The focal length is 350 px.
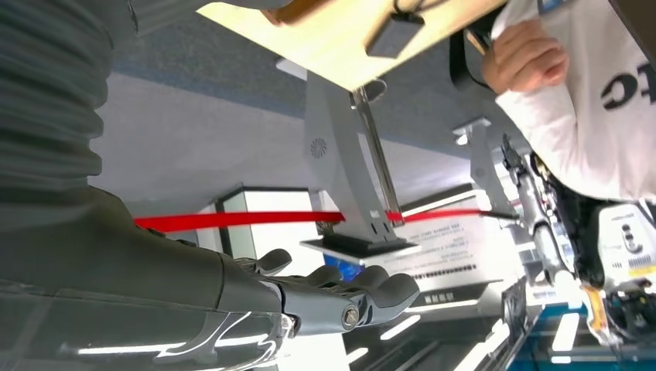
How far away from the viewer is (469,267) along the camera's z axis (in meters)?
8.32

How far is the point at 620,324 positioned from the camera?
5.583 ft

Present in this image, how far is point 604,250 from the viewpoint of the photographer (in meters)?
1.61

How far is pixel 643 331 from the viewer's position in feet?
5.42

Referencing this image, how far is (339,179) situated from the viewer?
1482 millimetres

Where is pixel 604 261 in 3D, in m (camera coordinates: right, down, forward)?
(1.310, 0.353, 1.605)

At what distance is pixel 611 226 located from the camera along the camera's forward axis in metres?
1.61

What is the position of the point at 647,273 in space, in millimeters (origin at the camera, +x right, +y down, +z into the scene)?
(1464, 394, 1553)

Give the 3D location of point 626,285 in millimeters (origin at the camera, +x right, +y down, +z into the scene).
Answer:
(1406, 463, 1594)

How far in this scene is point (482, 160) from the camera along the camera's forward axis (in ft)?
11.64

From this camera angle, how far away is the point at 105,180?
2.75m

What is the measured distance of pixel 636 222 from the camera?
1.59 m
